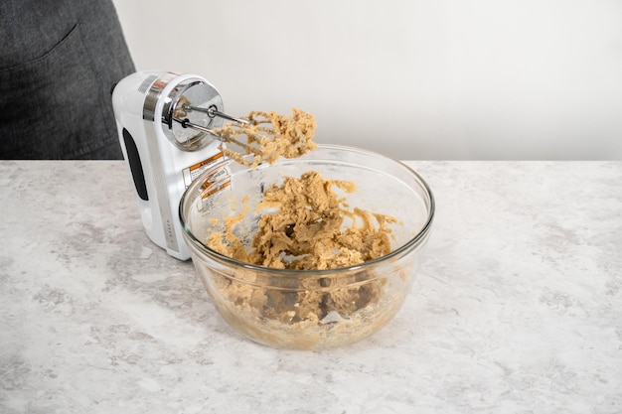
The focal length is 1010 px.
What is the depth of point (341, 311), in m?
1.00
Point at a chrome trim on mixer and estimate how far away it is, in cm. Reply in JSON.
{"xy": [155, 95], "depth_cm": 108.1}
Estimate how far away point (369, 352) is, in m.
1.02
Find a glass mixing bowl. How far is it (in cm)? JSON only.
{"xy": [309, 290], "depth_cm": 97.4}
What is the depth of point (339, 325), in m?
1.00
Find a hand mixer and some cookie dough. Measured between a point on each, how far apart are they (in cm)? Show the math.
Hand mixer: at (168, 143), depth ≈ 109.2 cm
Cookie dough: at (307, 246), depth ≈ 112.1 cm
Difference across the image ≈ 18.8 cm
Depth difference = 112.1 − 109.2 = 2.9 cm
Total distance = √(difference across the image² + depth difference²) = √(18.8² + 2.9²) = 19.0 cm
